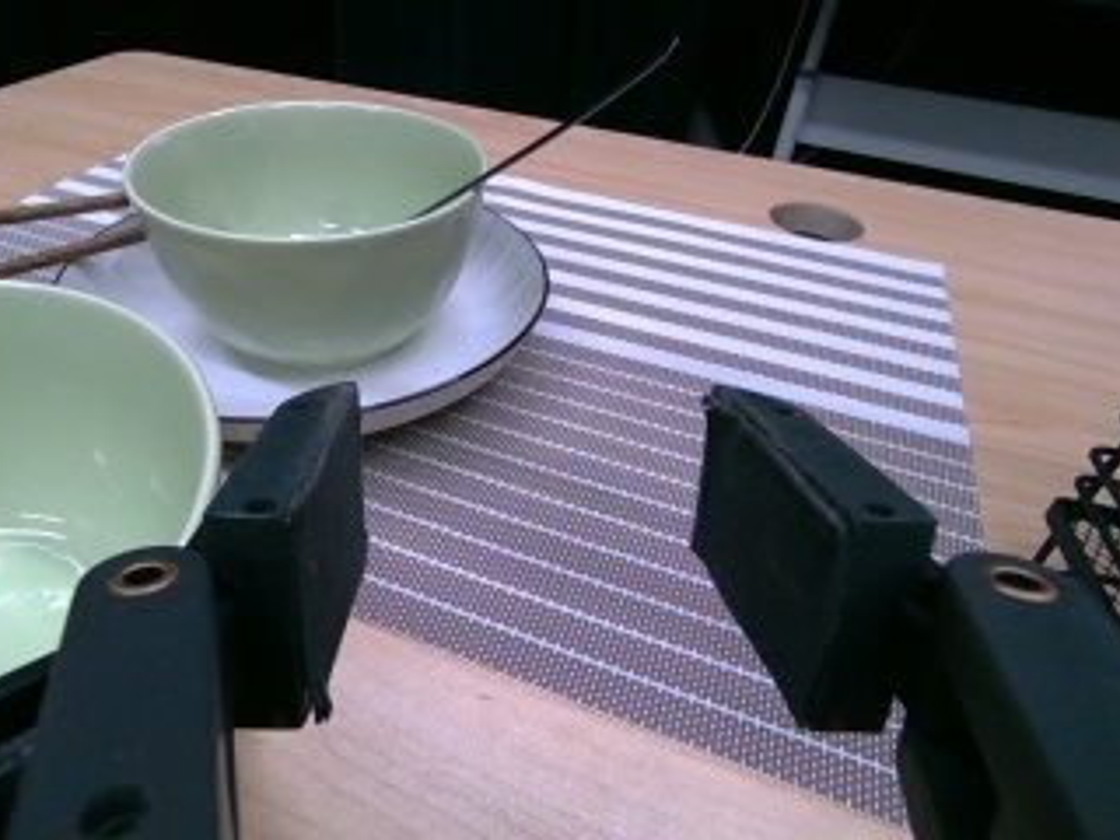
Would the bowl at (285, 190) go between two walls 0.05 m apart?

No.

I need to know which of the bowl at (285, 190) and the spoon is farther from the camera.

The bowl.

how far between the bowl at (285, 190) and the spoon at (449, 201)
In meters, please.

0.098 m.

